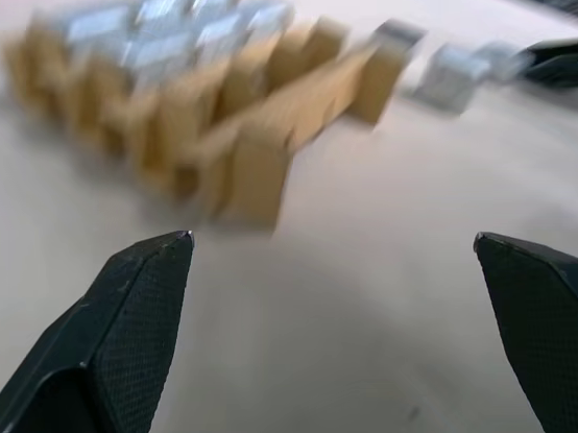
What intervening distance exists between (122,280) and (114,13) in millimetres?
218

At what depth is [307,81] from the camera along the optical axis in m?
0.234

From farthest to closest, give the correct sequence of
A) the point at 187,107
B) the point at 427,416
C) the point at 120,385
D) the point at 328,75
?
the point at 328,75
the point at 187,107
the point at 427,416
the point at 120,385

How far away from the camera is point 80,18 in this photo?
21.6 cm

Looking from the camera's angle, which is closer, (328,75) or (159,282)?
(159,282)

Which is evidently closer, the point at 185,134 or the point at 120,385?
the point at 120,385

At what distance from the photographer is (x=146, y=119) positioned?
0.603 ft

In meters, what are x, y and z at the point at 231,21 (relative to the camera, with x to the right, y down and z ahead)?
(-0.036, -0.122, 0.257)

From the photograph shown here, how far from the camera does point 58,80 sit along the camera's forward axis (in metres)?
0.199

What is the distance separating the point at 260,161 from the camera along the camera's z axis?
0.567 feet

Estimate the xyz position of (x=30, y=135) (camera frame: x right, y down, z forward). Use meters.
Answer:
(-0.129, -0.041, 0.206)

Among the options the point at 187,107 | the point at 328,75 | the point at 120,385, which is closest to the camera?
the point at 120,385

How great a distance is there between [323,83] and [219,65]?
0.059m

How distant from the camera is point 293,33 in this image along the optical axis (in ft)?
0.904

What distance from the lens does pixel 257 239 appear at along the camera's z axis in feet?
0.596

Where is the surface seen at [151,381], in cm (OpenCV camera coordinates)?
(-2.4, 2.9, 7.4)

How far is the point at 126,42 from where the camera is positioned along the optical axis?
7.96 inches

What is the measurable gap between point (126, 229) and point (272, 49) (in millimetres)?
155

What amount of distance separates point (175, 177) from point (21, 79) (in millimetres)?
104

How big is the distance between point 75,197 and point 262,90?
10.6 centimetres

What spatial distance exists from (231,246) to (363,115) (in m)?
0.154

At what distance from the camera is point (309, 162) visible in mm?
237

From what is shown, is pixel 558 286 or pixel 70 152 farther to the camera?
pixel 70 152
